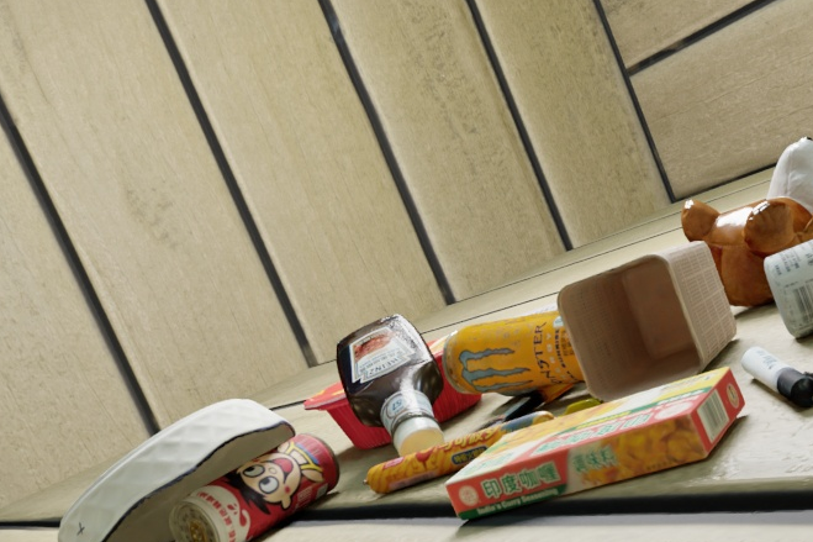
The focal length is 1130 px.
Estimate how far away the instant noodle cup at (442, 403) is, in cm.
108.5
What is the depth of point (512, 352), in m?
0.866
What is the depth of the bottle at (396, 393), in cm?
91.3
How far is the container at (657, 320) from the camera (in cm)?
82.0
